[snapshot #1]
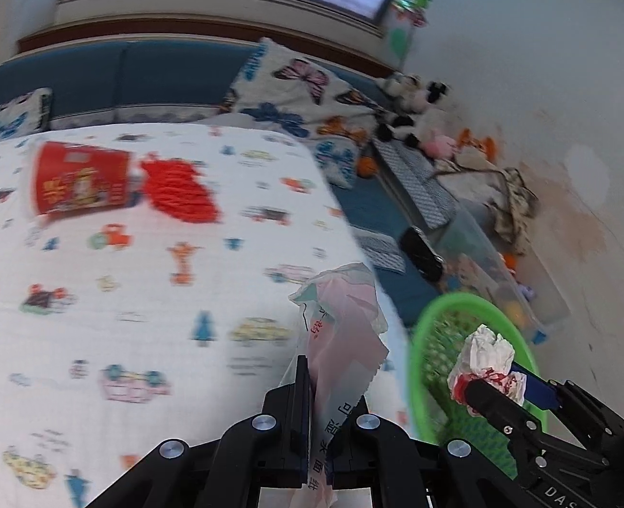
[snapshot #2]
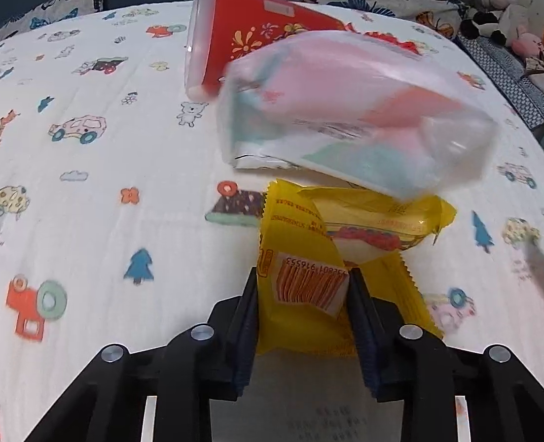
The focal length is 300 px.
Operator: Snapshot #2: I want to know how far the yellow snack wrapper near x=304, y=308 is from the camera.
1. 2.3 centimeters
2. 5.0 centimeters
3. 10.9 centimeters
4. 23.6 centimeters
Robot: 3
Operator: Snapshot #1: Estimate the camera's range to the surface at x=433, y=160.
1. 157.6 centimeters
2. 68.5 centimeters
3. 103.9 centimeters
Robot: 3
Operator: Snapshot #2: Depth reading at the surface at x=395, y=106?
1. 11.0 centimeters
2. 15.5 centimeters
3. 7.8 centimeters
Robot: 1
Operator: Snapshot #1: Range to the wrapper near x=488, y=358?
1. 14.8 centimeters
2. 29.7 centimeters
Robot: 1
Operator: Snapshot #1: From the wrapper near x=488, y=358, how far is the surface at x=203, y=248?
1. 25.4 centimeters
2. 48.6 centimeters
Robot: 1
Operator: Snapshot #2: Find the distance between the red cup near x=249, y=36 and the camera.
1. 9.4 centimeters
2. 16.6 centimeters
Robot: 2
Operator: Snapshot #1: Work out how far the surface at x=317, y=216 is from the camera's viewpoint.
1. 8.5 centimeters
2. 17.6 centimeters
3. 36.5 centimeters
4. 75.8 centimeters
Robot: 3
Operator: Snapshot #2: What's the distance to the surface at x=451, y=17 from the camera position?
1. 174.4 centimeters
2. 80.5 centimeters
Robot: 2
